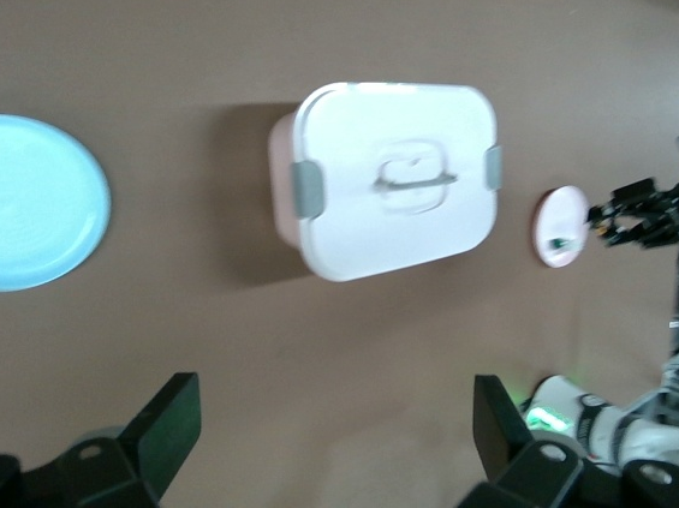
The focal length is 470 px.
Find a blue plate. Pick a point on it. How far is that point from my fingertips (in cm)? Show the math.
Where the fingertips would meet: pixel (336, 400), depth ≈ 16.4 cm
Blue plate: pixel (42, 186), depth ≈ 51.2 cm
Ahead = object depth - fingertip depth = 51.2 - 16.4 = 34.8 cm
Right of the fingertips ≈ -34.8 cm
Down from the fingertips ≈ -10.5 cm
Distance = sqrt(ahead^2 + right^2 + down^2) = sqrt(34.8^2 + (-34.8)^2 + (-10.5)^2) = 50.3 cm
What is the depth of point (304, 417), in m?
0.745
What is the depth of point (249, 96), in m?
0.637
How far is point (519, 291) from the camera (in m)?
1.019
